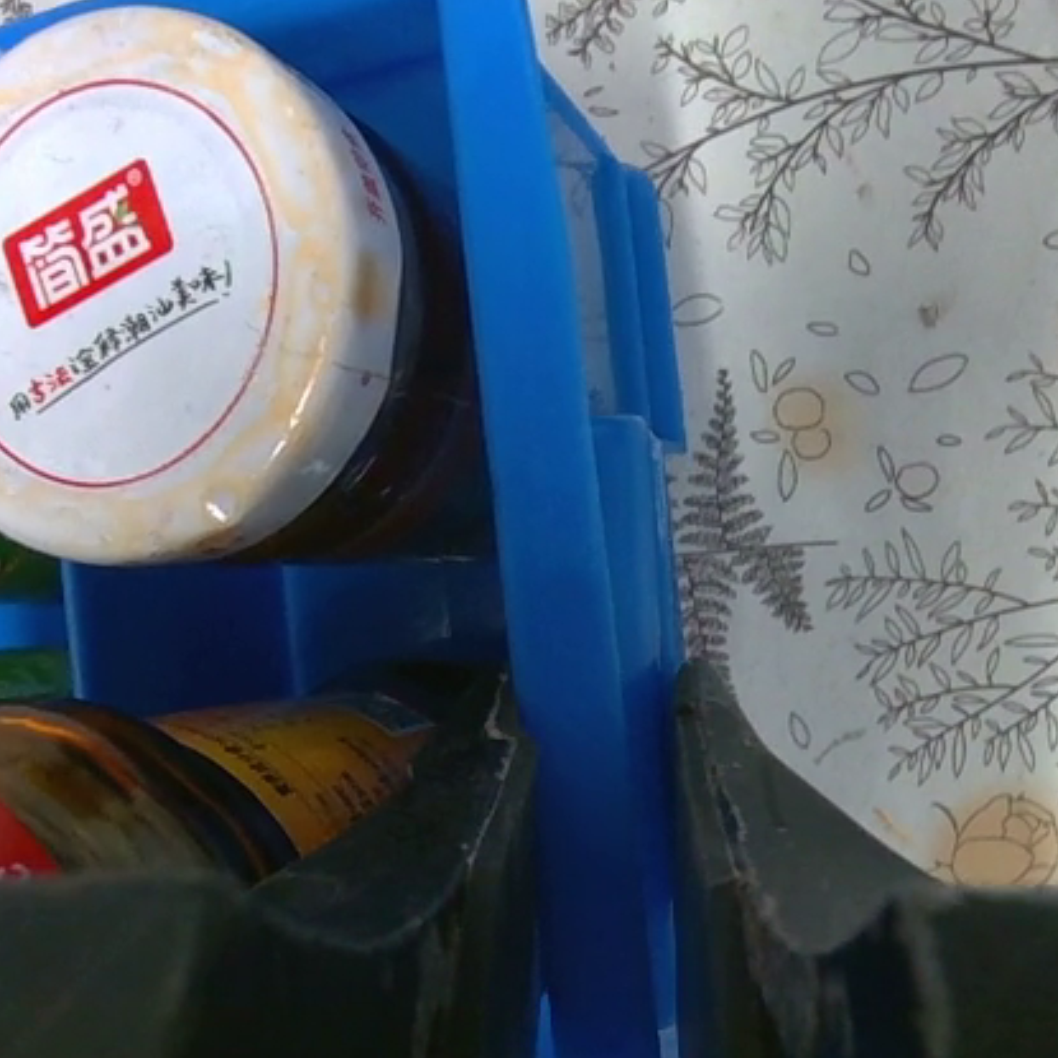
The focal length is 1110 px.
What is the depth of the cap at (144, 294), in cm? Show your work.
Real span ~ 5.7 cm
Edges: (109, 562), (182, 14)
Apparent span = sqrt((182 - 109)**2 + (562 - 14)**2) = 553 px
Depth = focal length * real span / apparent span = 1110 * 5.7 / 553 = 11.4 cm
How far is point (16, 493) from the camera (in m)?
0.118
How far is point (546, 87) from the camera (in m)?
0.129
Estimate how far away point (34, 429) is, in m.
0.117
